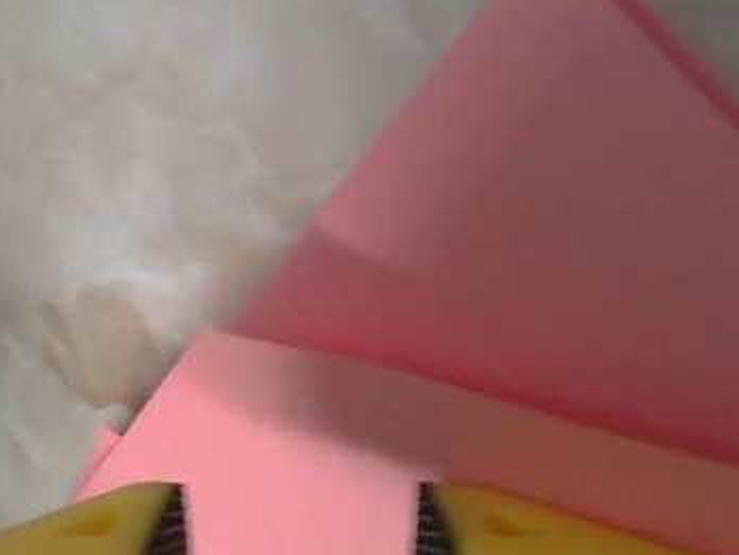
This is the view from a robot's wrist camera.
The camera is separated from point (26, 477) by 19.7 cm.
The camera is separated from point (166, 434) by 14.8 cm.
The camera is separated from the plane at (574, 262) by 8.8 cm.
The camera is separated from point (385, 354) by 10.9 cm.
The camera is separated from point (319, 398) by 11.9 cm.
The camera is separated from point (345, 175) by 10.6 cm.
